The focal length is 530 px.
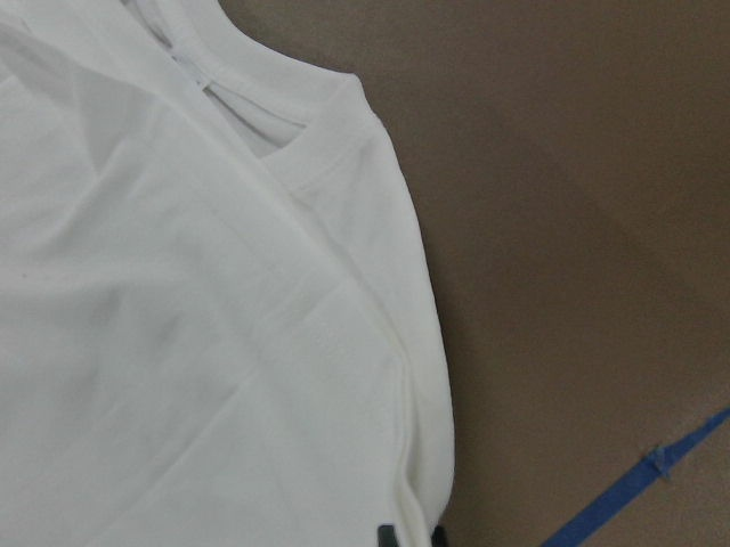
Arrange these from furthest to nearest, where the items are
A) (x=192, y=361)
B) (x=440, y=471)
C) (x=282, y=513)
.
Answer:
(x=192, y=361)
(x=282, y=513)
(x=440, y=471)

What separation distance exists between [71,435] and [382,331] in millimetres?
164

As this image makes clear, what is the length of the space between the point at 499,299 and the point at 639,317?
0.060 m

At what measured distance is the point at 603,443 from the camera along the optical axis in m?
0.226

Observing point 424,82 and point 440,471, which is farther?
point 424,82

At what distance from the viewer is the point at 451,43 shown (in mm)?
251

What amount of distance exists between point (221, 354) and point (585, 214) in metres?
0.177

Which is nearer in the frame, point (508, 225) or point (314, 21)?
point (508, 225)

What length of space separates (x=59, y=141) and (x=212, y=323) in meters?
0.125

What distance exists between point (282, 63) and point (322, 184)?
6.6 centimetres

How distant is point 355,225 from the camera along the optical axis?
9.47 inches

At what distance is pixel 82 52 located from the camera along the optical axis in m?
0.272

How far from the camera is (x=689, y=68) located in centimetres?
23.7

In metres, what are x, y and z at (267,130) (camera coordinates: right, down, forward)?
(-0.048, -0.069, 0.257)

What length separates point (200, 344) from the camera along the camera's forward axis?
0.249m

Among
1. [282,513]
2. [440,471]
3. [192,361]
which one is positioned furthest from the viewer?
[192,361]

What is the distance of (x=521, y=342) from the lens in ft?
0.762

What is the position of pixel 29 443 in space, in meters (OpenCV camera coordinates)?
(-0.164, 0.084, 0.256)

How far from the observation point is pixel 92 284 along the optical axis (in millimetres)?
259

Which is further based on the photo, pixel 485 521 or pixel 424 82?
pixel 424 82

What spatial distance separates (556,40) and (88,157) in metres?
0.234

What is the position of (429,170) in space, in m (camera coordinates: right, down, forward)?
(0.029, -0.047, 0.246)

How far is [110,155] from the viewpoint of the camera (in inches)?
10.38
